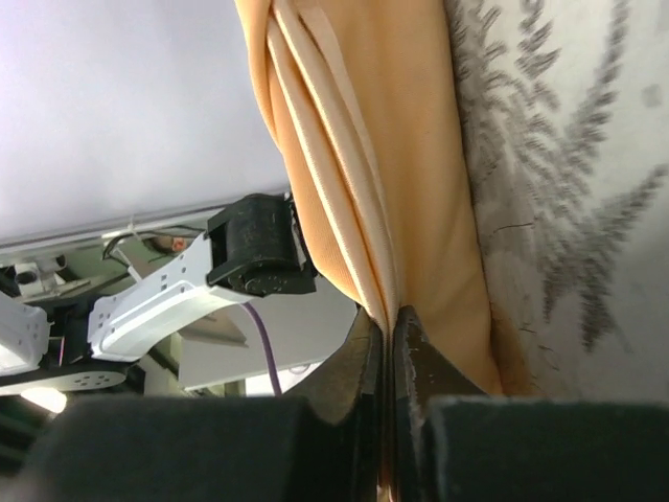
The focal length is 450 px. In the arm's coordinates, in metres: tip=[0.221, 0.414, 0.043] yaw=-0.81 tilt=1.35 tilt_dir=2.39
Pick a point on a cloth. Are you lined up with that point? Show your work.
Cloth: pixel (644, 114)
Where the gripper would land if lowered straight down: (442, 301)
Gap right in the image ≈ 0.022 m
Gap up in the image ≈ 0.085 m
Image right, in the arm's axes = (cos(yaw), sin(yaw)) = (cos(-0.81), sin(-0.81)) = (0.689, -0.724)
Image up, in the arm's axes = (-sin(yaw), cos(yaw)) = (0.724, 0.689)
Move = gap right * image right + gap up * image up = 0.022 * (0.689, -0.724) + 0.085 * (0.724, 0.689) = (0.077, 0.043) m
Goal = tip + move = (0.221, 0.414) + (0.077, 0.043) = (0.298, 0.457) m
Length of the move = sqrt(0.077^2 + 0.043^2) = 0.088 m
Lined up (within 0.02 m)? 0.088 >= 0.02, so no
